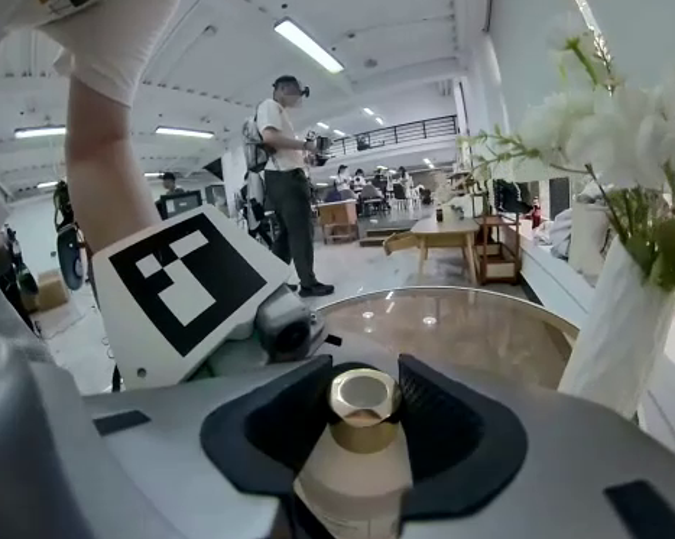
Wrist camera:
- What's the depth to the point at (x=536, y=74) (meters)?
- It's 0.72 meters away.
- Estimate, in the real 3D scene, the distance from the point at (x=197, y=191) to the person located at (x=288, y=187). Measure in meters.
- Around 1.00 meters, point to point.
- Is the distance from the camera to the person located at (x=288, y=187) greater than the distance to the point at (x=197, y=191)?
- no
